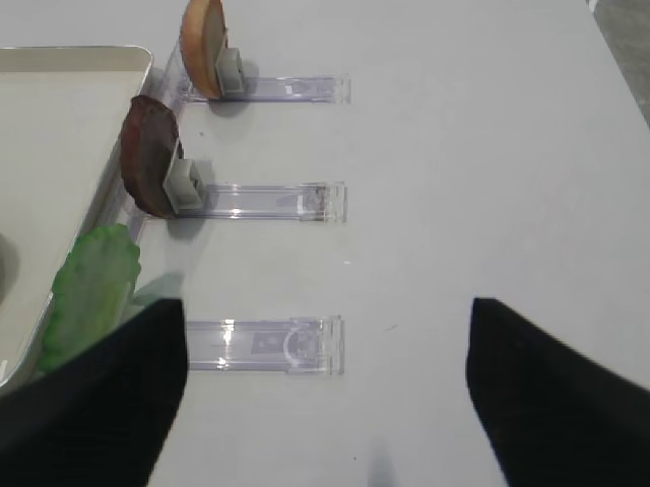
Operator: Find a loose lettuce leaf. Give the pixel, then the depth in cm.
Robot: column 92, row 289, 28.4 centimeters
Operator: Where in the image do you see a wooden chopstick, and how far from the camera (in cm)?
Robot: This photo doesn't show any wooden chopstick.
